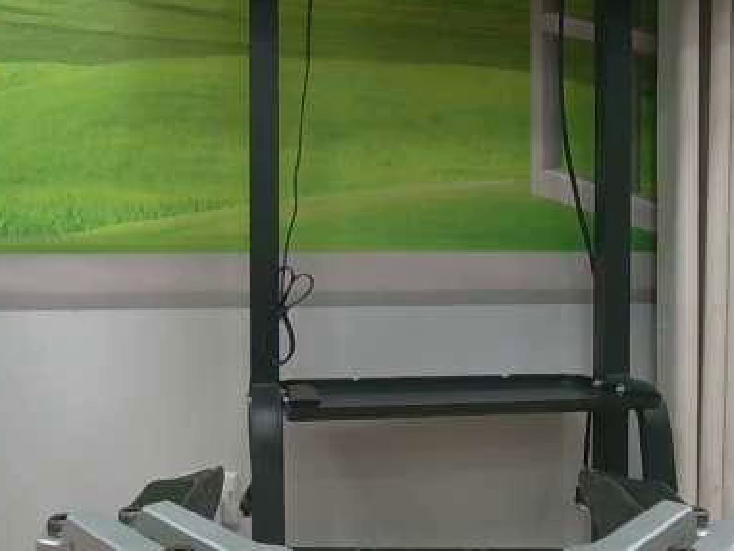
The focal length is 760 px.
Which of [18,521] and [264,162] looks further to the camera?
[18,521]

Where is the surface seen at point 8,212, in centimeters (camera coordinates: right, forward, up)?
(-53.3, 112.0, 9.3)

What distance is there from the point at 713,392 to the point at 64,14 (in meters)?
1.113

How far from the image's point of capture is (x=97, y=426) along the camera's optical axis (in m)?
1.136

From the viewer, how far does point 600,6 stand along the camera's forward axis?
3.681 feet

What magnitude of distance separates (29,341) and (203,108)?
1.438 ft

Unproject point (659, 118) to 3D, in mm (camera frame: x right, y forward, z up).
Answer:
(455, 1179, 243)

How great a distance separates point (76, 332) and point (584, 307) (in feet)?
2.625

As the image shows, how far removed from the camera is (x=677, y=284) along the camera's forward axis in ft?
3.654

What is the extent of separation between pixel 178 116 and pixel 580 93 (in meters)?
0.635

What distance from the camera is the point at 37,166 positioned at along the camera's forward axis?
1.125m

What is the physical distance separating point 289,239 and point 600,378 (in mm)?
513

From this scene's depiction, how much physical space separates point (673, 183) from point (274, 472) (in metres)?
0.717

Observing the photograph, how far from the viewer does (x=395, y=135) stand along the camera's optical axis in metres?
1.187

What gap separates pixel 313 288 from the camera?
117.5 cm

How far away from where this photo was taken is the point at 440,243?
3.923ft

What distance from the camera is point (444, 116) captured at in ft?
3.922

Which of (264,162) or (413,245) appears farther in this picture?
(413,245)

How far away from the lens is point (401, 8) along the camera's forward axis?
3.889ft

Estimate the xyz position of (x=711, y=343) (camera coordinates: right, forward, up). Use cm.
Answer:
(50.7, 110.1, -10.1)

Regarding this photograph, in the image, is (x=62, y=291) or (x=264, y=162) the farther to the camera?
(x=62, y=291)
